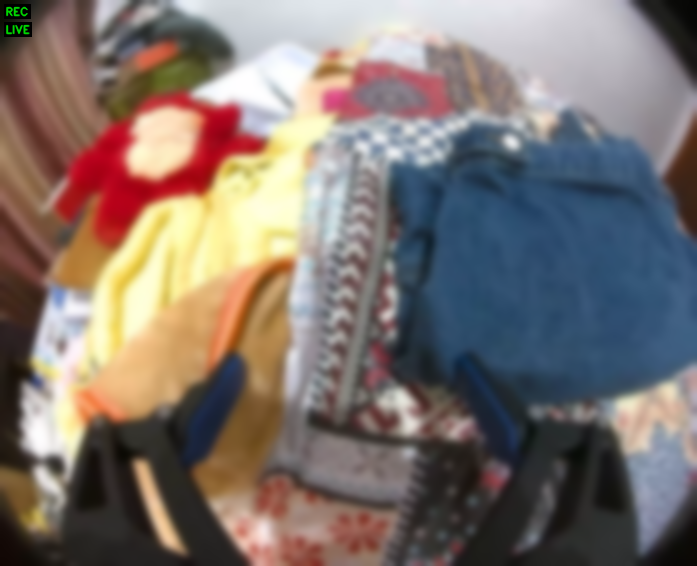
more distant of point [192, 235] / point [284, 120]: Point [284, 120].
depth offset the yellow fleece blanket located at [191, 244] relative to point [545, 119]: -7.7 cm.
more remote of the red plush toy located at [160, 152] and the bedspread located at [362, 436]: The red plush toy.
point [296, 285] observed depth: 16.2 cm.
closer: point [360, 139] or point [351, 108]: Point [360, 139].
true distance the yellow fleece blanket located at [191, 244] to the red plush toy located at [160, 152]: 22.6 cm.
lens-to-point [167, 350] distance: 9.1 cm.
